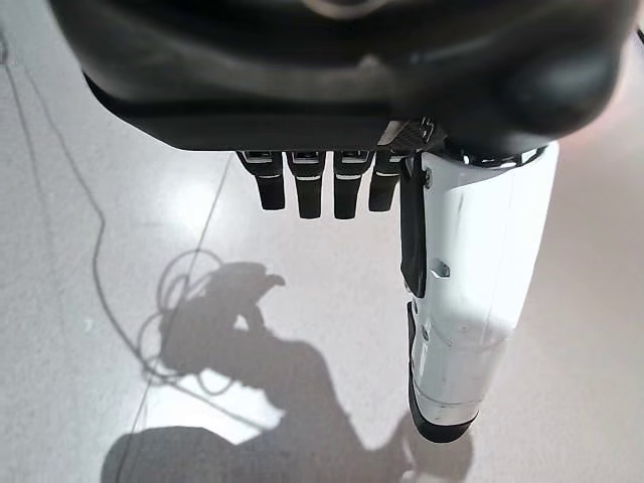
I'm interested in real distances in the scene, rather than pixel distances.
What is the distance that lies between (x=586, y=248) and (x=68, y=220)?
41.39 inches

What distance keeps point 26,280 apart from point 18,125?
0.909 feet

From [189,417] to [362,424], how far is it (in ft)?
0.87

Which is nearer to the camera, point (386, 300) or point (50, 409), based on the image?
point (50, 409)

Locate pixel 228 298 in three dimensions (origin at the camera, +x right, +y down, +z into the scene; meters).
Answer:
(-0.169, 0.103, 0.541)

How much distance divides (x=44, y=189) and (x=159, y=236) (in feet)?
0.64

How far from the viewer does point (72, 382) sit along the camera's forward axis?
45.1 cm

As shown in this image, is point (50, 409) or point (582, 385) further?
point (582, 385)

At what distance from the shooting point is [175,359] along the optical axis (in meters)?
0.49

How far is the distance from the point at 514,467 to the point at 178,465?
1.790ft

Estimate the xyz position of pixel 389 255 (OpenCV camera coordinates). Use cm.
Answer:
(11.7, 3.7, 65.0)

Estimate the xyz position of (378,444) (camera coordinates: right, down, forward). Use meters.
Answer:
(0.077, 0.336, 0.526)

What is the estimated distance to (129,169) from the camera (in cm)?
56.9

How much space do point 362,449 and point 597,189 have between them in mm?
863

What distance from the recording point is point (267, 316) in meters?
0.55

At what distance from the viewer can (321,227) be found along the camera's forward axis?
629 millimetres

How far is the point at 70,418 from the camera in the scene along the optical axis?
43.7 cm

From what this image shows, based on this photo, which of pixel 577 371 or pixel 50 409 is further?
pixel 577 371

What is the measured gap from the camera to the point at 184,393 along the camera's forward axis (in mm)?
481

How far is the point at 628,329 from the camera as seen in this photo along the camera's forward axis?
71.9 centimetres

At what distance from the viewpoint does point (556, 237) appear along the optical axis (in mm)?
751
